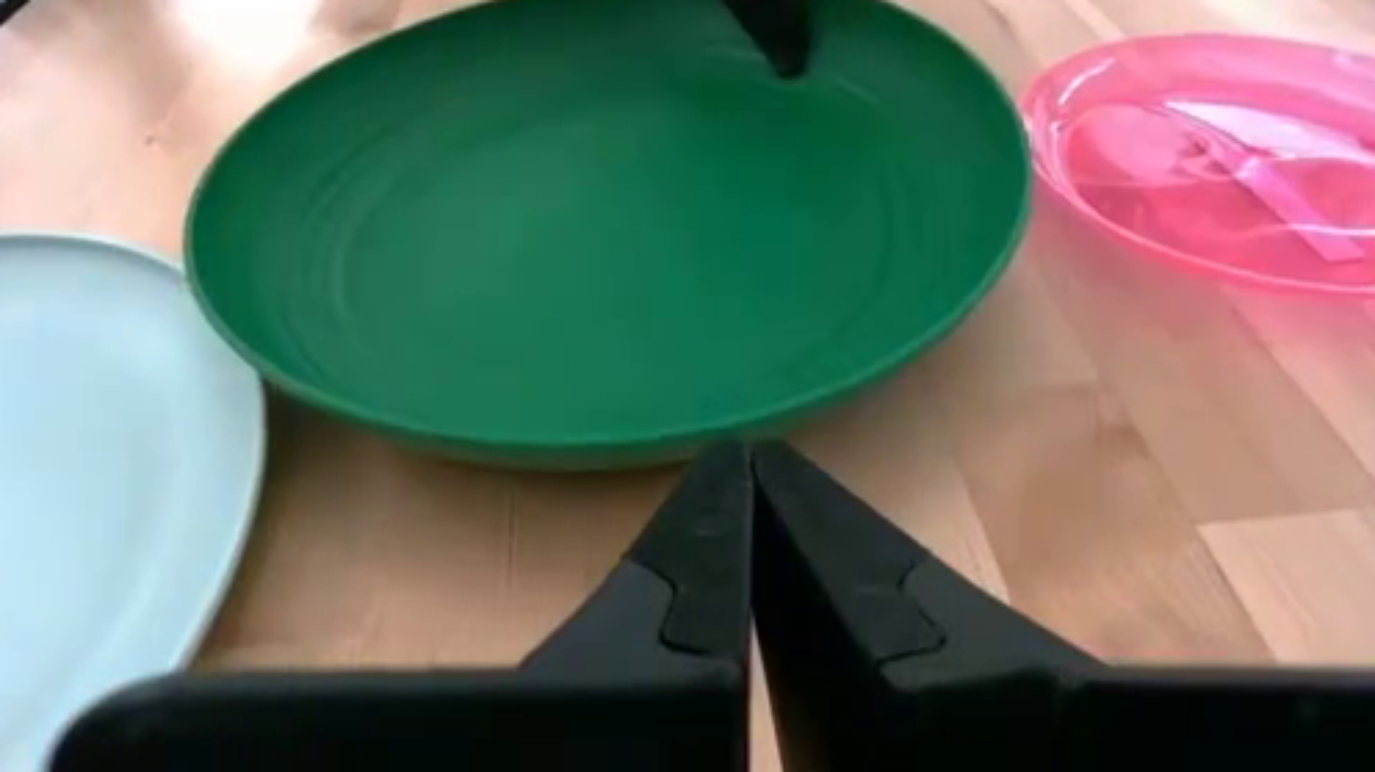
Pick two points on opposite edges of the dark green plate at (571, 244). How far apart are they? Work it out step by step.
Physical size ≈ 22.0 cm
Edge pixels: (203, 301), (1024, 145)
Size in the image = √((1024 - 203)² + (301 - 145)²) = 836 px
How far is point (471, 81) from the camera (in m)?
0.334
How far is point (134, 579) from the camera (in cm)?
20.6
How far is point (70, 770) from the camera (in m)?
0.036
